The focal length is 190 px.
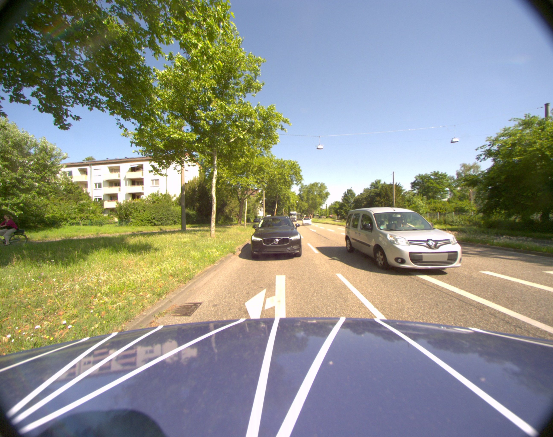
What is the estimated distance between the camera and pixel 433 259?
4625 mm

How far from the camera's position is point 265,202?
45302 millimetres

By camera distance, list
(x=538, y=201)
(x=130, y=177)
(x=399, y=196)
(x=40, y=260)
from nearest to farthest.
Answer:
(x=40, y=260) < (x=538, y=201) < (x=130, y=177) < (x=399, y=196)

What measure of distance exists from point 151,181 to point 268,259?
126 feet

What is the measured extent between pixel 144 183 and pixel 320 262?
41.2 metres

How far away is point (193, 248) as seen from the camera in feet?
30.3

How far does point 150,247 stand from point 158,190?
105 feet

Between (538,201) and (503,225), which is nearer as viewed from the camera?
(538,201)

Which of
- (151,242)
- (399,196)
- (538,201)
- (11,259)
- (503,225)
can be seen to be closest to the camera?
(11,259)

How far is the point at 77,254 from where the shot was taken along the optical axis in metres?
8.09

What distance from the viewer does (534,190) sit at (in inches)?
531

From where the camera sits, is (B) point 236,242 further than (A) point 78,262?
Yes

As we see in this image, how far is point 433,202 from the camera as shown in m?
45.4

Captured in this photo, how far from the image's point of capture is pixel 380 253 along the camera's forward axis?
5157 mm

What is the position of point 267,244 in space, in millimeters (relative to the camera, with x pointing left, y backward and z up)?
(340, -6828, -828)

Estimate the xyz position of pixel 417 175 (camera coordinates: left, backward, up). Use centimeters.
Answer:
(-3761, -5231, 1226)

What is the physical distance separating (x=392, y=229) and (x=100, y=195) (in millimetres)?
51657

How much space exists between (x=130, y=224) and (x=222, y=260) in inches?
924

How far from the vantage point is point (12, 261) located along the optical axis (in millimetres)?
6438

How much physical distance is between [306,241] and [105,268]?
33.4 feet

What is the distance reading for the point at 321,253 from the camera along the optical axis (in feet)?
28.6

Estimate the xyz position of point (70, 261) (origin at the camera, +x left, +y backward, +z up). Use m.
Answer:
(7.04, -6.60, -1.38)

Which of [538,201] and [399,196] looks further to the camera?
[399,196]
